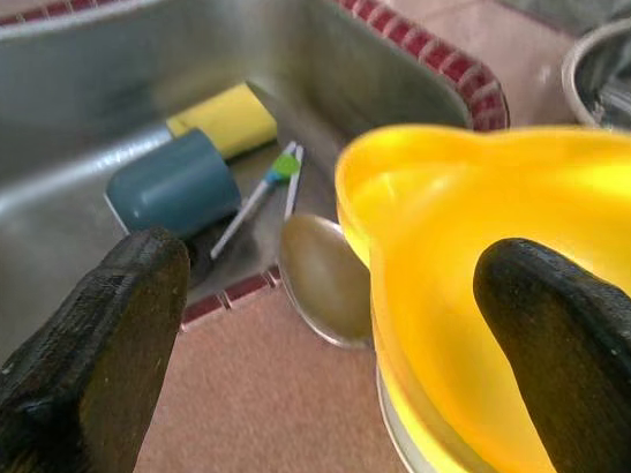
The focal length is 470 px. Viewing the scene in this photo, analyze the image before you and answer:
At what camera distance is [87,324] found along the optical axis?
2.57 inches

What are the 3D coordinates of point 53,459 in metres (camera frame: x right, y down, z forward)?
(-0.032, 0.027, 0.056)

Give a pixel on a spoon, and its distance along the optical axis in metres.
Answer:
[320,280], 0.168 metres

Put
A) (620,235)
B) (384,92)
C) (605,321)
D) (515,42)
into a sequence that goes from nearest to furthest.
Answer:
(605,321) → (620,235) → (515,42) → (384,92)

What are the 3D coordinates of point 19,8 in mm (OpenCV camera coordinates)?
(-243, -187, 365)

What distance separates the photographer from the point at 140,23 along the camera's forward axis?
0.386m

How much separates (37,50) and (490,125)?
0.351 m

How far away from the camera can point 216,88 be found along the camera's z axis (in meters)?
0.465

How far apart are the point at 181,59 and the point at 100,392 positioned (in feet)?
1.386

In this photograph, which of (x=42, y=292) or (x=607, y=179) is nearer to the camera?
(x=607, y=179)

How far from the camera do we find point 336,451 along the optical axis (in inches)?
5.73

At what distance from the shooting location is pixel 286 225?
0.177 meters

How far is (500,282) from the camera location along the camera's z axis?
3.69 inches

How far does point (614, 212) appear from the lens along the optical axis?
0.461ft

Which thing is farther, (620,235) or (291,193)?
(291,193)

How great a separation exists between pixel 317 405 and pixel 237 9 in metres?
0.377

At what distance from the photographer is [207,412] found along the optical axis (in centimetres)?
15.5

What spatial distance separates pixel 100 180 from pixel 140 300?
41.7 centimetres
